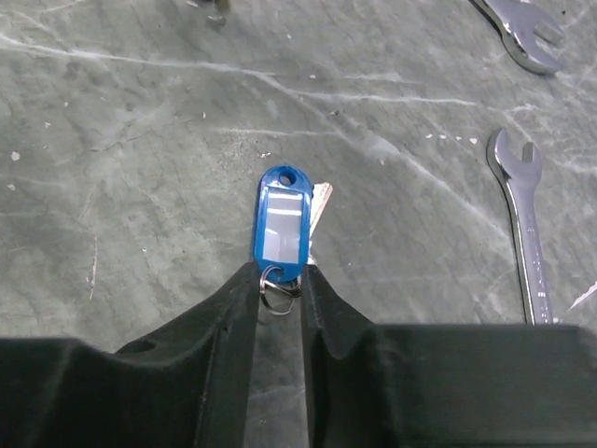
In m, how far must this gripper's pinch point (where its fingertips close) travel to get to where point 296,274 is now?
0.007

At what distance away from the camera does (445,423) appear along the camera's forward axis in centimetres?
2.9

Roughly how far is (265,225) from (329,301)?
0.062m

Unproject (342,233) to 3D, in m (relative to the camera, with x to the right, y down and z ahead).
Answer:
(0.019, 0.004, 0.174)

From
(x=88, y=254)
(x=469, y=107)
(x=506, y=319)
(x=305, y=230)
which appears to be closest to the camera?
(x=88, y=254)

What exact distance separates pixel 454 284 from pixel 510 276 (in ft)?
0.119

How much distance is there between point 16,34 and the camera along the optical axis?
0.483ft

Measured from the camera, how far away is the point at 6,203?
0.131m

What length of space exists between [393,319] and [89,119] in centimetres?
14.4

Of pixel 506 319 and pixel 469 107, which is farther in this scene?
pixel 469 107

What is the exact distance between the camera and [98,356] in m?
0.041

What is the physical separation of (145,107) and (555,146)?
9.13 inches

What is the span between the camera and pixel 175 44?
0.170 meters

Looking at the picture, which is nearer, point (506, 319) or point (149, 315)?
point (149, 315)

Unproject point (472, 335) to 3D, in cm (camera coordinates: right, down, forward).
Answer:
(1.4, 0.9, 3.4)

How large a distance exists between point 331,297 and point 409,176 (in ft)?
0.360

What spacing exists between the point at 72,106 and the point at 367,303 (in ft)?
0.452

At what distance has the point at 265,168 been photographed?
16.9 cm

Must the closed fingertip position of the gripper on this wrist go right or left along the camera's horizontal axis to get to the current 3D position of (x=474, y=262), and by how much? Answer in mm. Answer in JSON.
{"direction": "right", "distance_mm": 92}

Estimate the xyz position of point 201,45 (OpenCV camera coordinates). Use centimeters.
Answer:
(-4.2, -7.8, 17.4)

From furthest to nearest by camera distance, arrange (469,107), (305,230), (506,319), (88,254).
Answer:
(469,107), (506,319), (305,230), (88,254)

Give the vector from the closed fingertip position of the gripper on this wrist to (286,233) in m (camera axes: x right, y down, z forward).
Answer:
(0.002, -0.014, 0.007)

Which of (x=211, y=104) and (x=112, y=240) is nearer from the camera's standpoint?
(x=112, y=240)

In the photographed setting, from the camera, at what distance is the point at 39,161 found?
0.455ft

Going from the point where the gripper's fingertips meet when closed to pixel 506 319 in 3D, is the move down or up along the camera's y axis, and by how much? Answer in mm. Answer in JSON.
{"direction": "down", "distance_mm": 28}

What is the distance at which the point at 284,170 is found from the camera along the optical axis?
0.165 meters

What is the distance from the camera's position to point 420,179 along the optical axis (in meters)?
0.198
